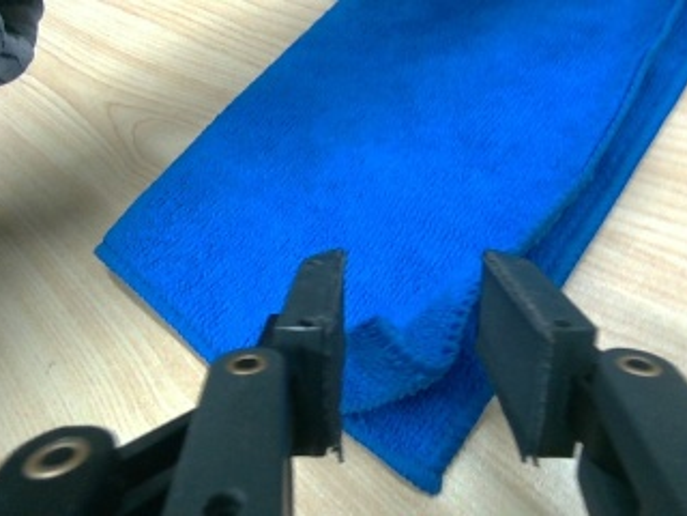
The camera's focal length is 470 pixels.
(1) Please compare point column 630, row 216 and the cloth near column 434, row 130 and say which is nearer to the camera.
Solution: point column 630, row 216
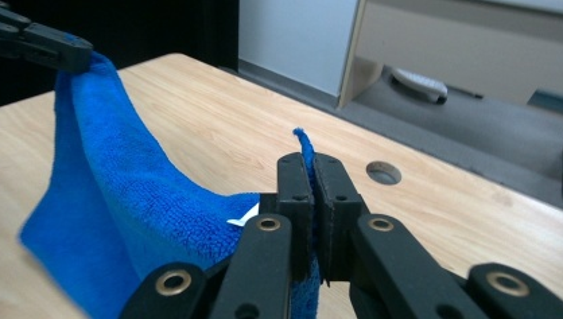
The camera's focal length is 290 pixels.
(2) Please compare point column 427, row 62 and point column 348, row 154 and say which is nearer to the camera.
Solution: point column 348, row 154
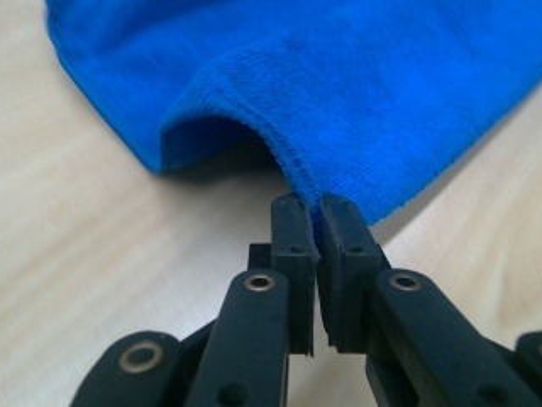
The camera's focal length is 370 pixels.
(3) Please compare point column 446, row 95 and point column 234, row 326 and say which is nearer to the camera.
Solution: point column 234, row 326
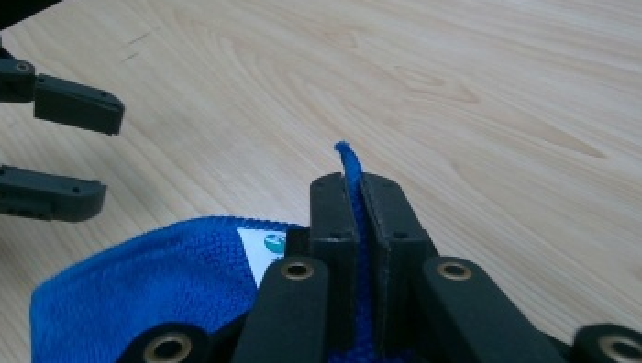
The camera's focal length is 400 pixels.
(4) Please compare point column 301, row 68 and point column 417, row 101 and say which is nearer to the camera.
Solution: point column 417, row 101
